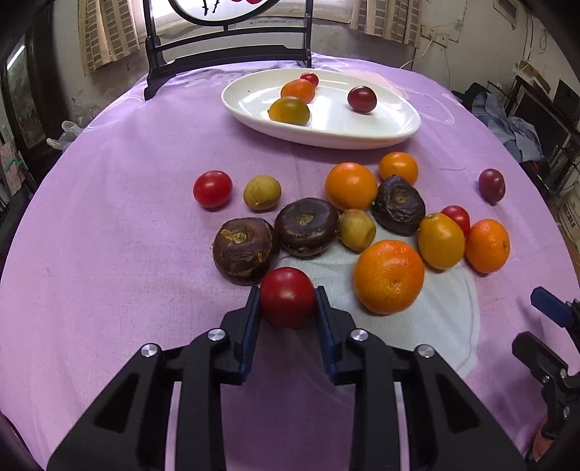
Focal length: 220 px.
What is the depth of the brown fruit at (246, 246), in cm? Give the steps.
Physical span ≈ 4.2 cm
Opposite edges: (222, 275), (267, 222)
Span in pixels = sqrt((267 - 222)^2 + (275 - 222)^2) = 70 px
Depth = focal length * physical span / span in pixels = 220 * 4.2 / 70 = 13.2 cm
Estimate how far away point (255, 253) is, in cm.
12.2
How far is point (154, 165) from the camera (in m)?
0.197
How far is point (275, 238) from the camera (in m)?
0.134
